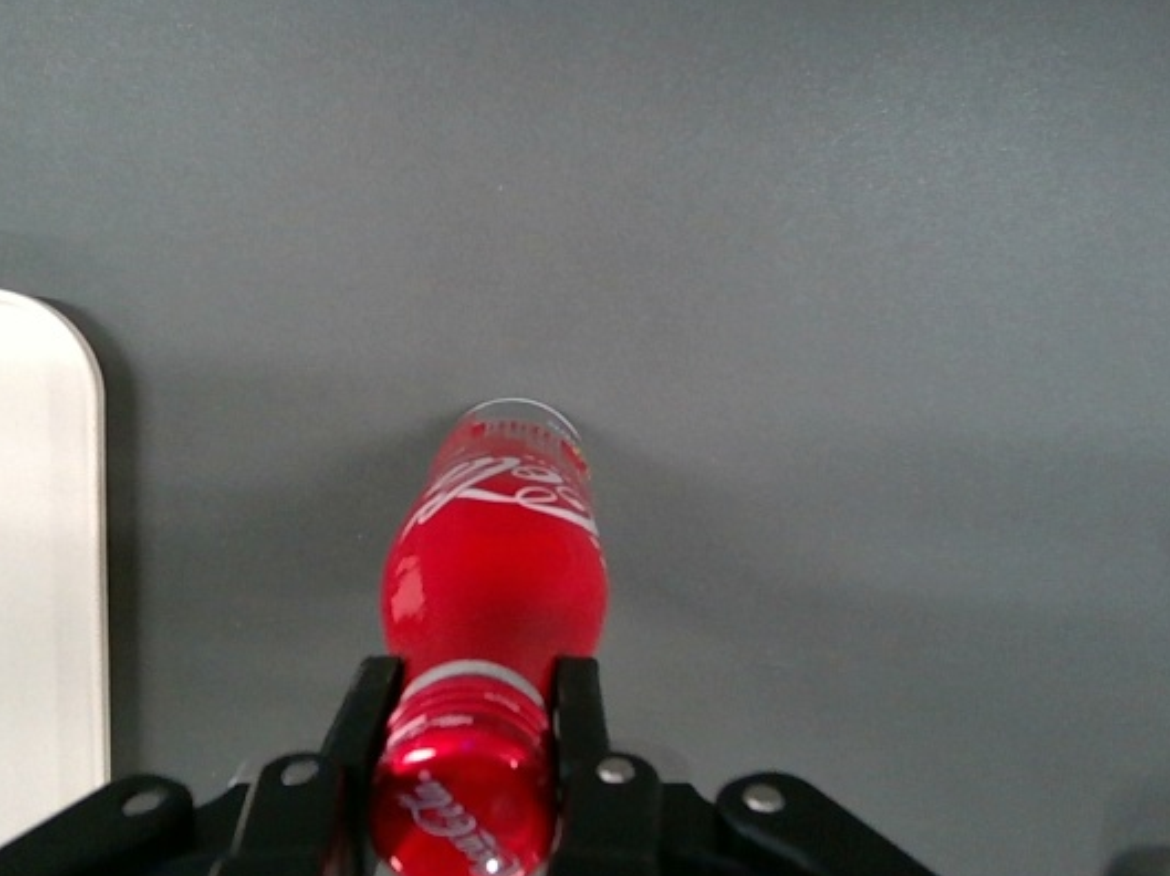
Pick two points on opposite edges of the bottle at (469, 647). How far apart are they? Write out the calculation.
Physical size ≈ 3.8 cm
Opposite edges: (388, 643), (583, 654)
Size in pixels = √((583 - 388)² + (654 - 643)²) = 195 px
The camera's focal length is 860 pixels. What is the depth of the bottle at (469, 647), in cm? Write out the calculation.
Depth = focal length × physical size / size in pixels = 860 × 3.8 / 195 = 16.8 cm
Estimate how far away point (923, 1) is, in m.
0.27
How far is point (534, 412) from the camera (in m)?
0.28
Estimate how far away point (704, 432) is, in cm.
29.5
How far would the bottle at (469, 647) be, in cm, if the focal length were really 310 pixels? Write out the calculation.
Depth = focal length × physical size / size in pixels = 310 × 3.8 / 195 = 6.0 cm
